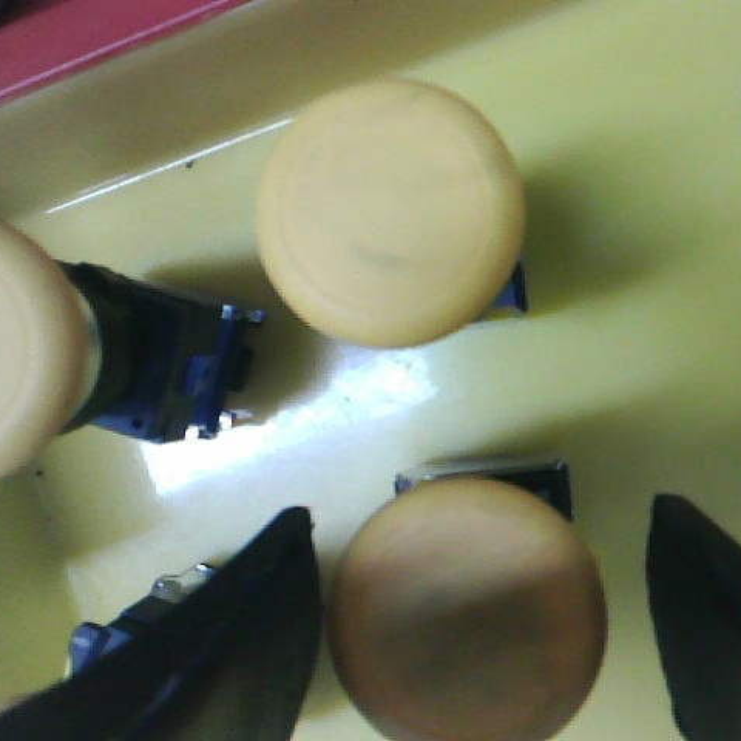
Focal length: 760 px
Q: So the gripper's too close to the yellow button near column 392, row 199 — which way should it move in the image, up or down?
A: Down
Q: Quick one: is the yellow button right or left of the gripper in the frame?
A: Left
